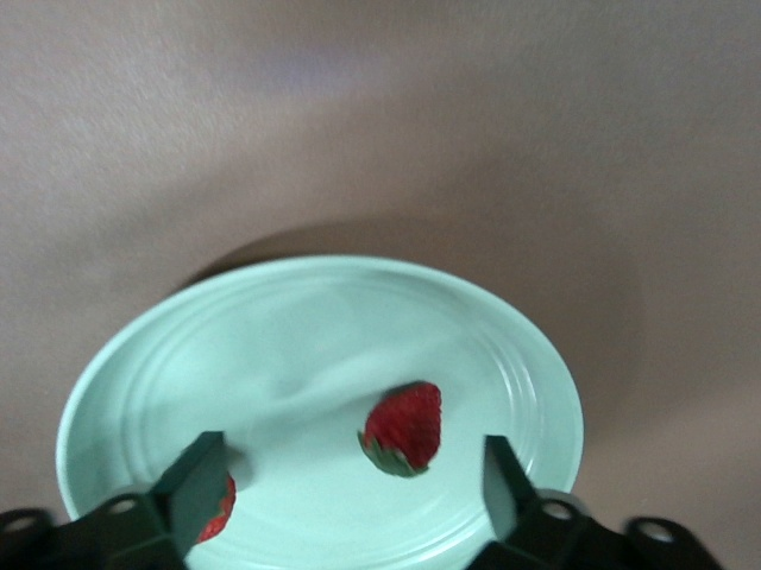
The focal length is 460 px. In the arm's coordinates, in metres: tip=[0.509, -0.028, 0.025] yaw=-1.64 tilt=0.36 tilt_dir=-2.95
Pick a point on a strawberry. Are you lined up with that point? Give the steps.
Strawberry: at (400, 439)
Going straight down, the gripper lands at: (352, 414)
Error right in the image ≈ 0.017 m
Error up in the image ≈ -0.005 m
Image right, in the arm's axes = (cos(yaw), sin(yaw)) = (cos(-1.64), sin(-1.64)) = (-0.069, -0.998)
Image up, in the arm's axes = (-sin(yaw), cos(yaw)) = (0.998, -0.069)
Move = error right × image right + error up × image up = 0.017 × (-0.069, -0.998) + (-0.005) × (0.998, -0.069) = (-0.006, -0.017) m
New position = tip + move = (0.509, -0.028) + (-0.006, -0.017) = (0.503, -0.045) m
Length of the move = √((-0.006)² + (-0.017)²) = 0.018 m
Lined up (within 0.02 m)? 0.018 < 0.02, so yes
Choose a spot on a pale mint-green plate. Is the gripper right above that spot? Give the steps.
Pale mint-green plate: at (276, 353)
Going straight down, the gripper lands at: (352, 414)
Error right in the image ≈ -0.027 m
Error up in the image ≈ 0.032 m
Image right, in the arm's axes = (cos(yaw), sin(yaw)) = (cos(-1.64), sin(-1.64)) = (-0.069, -0.998)
Image up, in the arm's axes = (-sin(yaw), cos(yaw)) = (0.998, -0.069)
Move = error right × image right + error up × image up = -0.027 × (-0.069, -0.998) + 0.032 × (0.998, -0.069) = (0.034, 0.025) m
New position = tip + move = (0.509, -0.028) + (0.034, 0.025) = (0.543, -0.003) m
Length of the move = √(0.034² + 0.025²) = 0.042 m
Lined up (within 0.02 m)? 0.042 ≥ 0.02, so no
